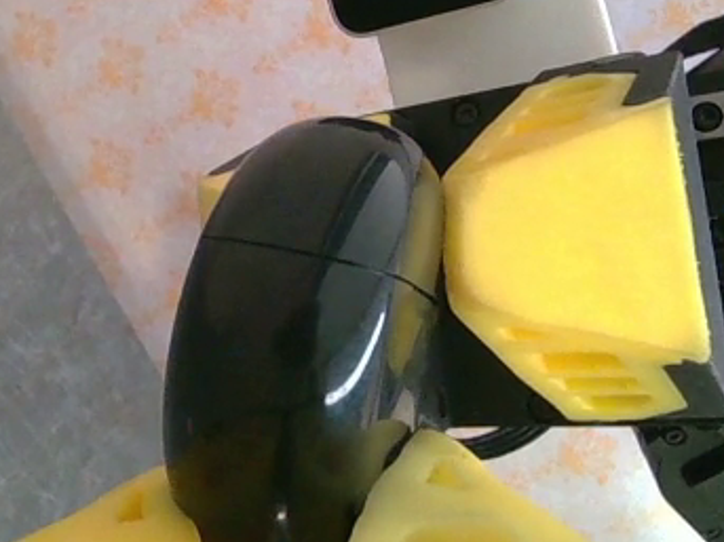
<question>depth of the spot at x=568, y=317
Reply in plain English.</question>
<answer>Approximately 3.9 inches.</answer>
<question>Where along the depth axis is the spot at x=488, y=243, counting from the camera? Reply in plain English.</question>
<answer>The camera is 3.9 inches from the spot at x=488, y=243.</answer>
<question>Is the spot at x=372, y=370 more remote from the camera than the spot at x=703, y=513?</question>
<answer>No</answer>
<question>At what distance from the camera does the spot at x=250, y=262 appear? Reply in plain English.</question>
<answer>3.2 inches, roughly.</answer>
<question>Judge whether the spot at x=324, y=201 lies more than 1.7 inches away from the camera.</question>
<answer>Yes</answer>
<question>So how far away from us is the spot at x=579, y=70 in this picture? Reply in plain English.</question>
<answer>Its depth is about 5.9 inches.</answer>
